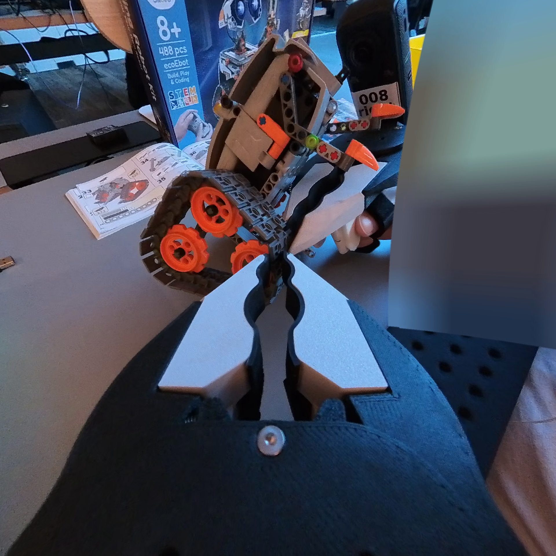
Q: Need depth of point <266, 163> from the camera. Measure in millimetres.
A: 155 millimetres
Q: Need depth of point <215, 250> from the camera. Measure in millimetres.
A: 286 millimetres
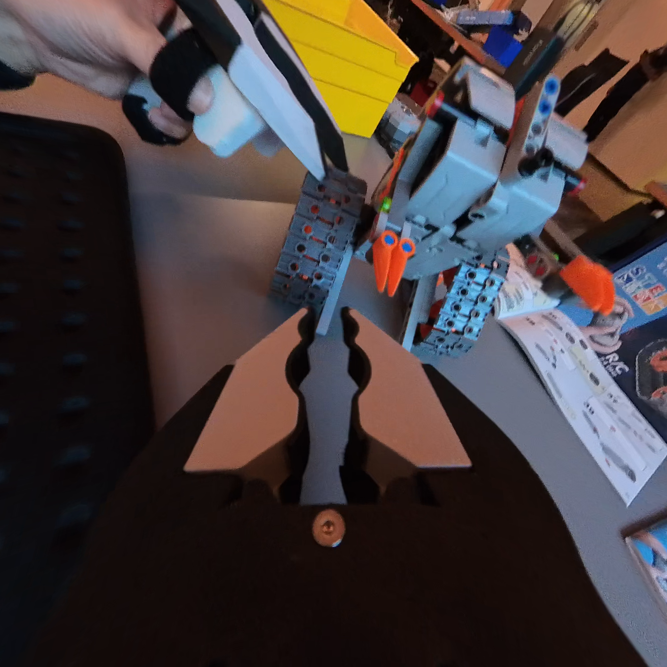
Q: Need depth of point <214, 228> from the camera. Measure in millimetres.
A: 224 millimetres
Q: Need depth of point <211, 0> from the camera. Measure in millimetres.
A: 122 millimetres
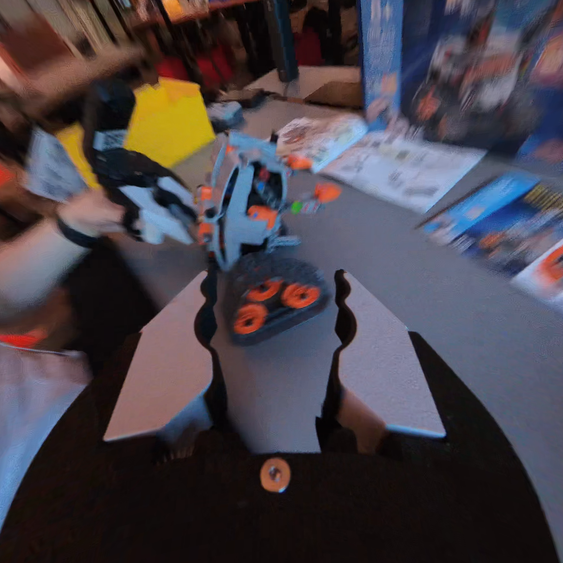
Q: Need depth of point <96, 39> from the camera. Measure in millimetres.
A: 5114 millimetres
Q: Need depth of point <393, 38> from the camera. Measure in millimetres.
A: 334 millimetres
